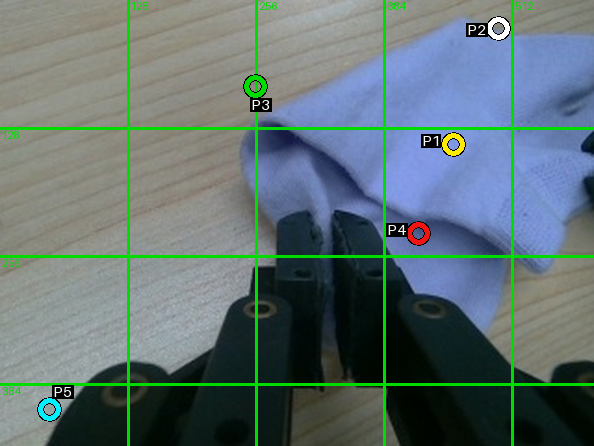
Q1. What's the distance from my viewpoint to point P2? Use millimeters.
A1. 157 mm

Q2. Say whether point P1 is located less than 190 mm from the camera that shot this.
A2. Yes

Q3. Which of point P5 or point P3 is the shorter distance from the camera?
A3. Point P5

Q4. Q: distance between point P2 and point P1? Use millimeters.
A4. 85 mm

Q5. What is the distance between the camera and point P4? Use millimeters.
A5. 98 mm

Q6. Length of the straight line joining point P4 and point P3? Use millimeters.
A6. 75 mm

